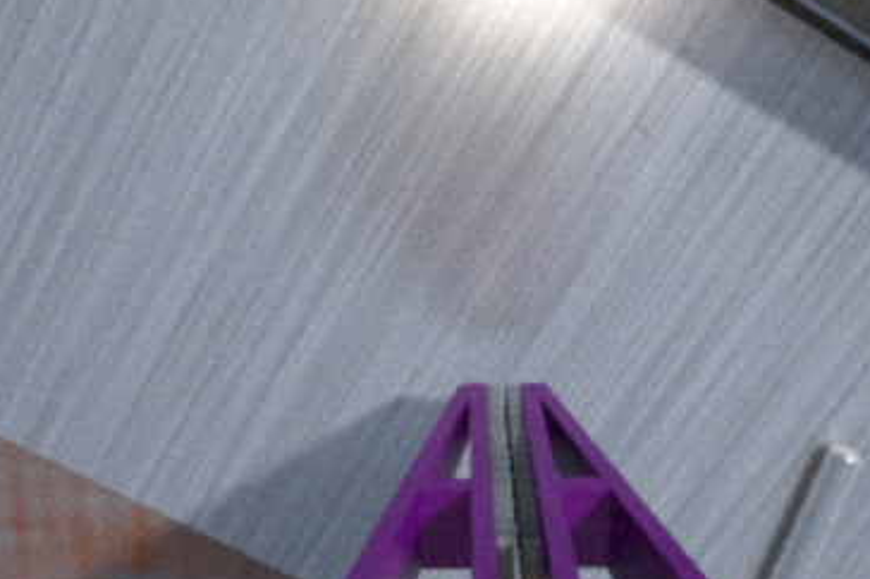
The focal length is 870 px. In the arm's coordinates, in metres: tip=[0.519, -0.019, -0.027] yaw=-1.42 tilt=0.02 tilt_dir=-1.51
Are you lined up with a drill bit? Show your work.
Drill bit: at (806, 539)
Going straight down, the gripper lands at: (496, 357)
Offset right in the picture: about 0.051 m
Offset up in the picture: about -0.031 m
Picture right, in the arm's axes = (cos(yaw), sin(yaw)) = (cos(-1.42), sin(-1.42)) = (0.150, -0.989)
Picture up, in the arm's axes = (-sin(yaw), cos(yaw)) = (0.989, 0.150)
Move = offset right * picture right + offset up * picture up = 0.051 * (0.150, -0.989) + (-0.031) * (0.989, 0.150) = (-0.023, -0.055) m
New position = tip + move = (0.519, -0.019) + (-0.023, -0.055) = (0.496, -0.074) m
Distance to move = sqrt((-0.023)^2 + (-0.055)^2) = 0.060 m
Lined up (within 0.02 m)? 0.060 >= 0.02, so no
